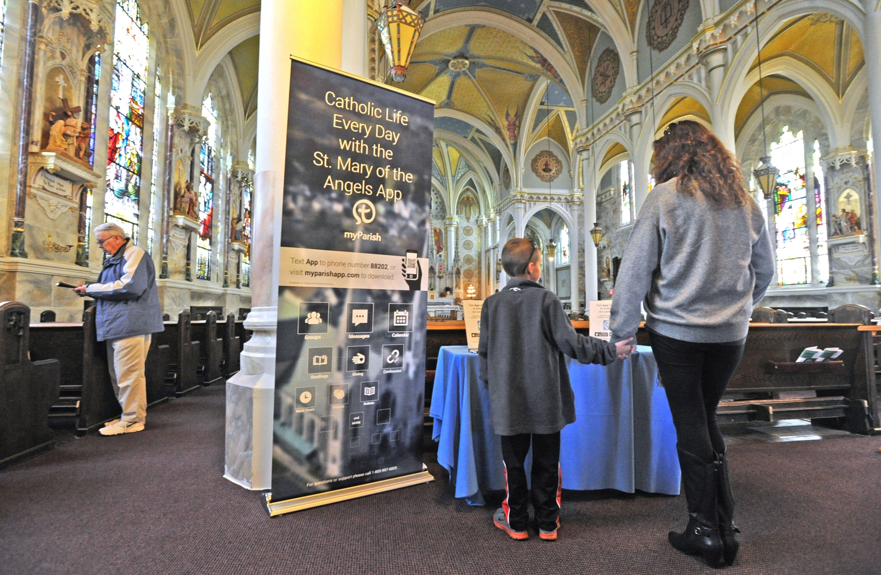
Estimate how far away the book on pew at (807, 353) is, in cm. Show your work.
Endpoints: (795, 361), (823, 351)
True size ≈ 24.8 cm
Apparent size = sqrt((823 - 795)^2 + (361 - 351)^2) = 30 px
Focal length ≈ 450 px
Depth = focal length * true size / apparent size = 450 * 24.8 / 30 = 372.0 cm
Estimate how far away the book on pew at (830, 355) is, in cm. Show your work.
Endpoints: (814, 360), (843, 351)
True size ≈ 26.3 cm
Apparent size = sqrt((843 - 814)^2 + (360 - 351)^2) = 30 px
Depth = focal length * true size / apparent size = 450 * 26.3 / 30 = 394.5 cm
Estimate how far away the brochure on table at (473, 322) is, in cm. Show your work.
Endpoints: (472, 300), (472, 351)
True size ≈ 31.1 cm
Apparent size = 351 - 300 = 51 px
Depth = focal length * true size / apparent size = 450 * 31.1 / 51 = 274.4 cm
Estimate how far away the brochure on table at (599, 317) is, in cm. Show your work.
Endpoints: (604, 300), (602, 339)
True size ≈ 23.0 cm
Apparent size = sqrt((604 - 602)^2 + (339 - 300)^2) = 39 px
Depth = focal length * true size / apparent size = 450 * 23.0 / 39 = 265.4 cm
